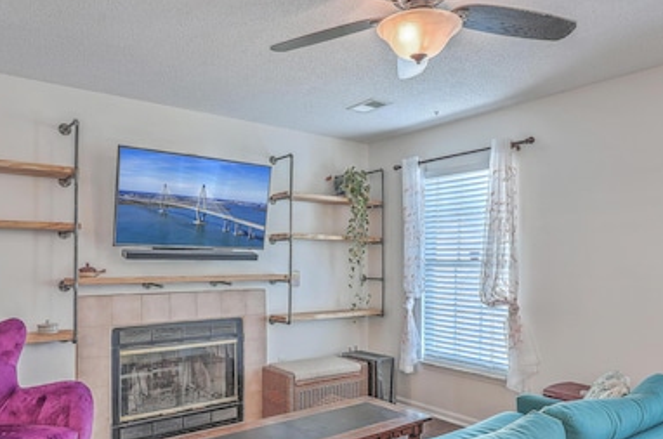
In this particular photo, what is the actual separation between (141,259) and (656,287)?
3.31 m

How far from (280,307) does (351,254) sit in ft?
2.90

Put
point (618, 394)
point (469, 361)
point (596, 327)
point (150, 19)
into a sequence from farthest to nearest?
1. point (469, 361)
2. point (596, 327)
3. point (150, 19)
4. point (618, 394)

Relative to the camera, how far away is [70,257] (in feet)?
11.3

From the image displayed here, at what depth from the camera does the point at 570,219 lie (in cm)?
362

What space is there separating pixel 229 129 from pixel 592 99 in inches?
102

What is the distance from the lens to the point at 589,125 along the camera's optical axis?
3562 millimetres

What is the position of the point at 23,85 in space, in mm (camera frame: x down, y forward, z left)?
(-832, 3361, 1945)

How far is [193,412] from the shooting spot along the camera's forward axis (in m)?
3.87

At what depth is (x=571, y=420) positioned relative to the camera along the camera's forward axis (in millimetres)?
1634

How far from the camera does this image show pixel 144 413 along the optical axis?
11.9 ft

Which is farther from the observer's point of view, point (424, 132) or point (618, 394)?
point (424, 132)

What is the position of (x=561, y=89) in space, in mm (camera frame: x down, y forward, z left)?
(-847, 3657, -1519)

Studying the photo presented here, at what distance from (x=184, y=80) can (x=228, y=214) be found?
1005 mm

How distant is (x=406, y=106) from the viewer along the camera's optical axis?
396cm

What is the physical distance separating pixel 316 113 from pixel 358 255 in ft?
4.68

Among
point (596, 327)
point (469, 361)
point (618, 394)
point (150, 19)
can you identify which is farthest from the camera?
point (469, 361)

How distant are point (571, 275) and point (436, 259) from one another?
1.13 meters

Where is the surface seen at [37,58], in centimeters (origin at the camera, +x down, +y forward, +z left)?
(-90, 304, 167)

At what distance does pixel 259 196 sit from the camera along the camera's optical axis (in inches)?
161

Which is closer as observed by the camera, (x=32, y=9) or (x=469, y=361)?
(x=32, y=9)

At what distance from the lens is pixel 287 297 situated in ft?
14.8

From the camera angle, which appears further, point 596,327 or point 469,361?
point 469,361
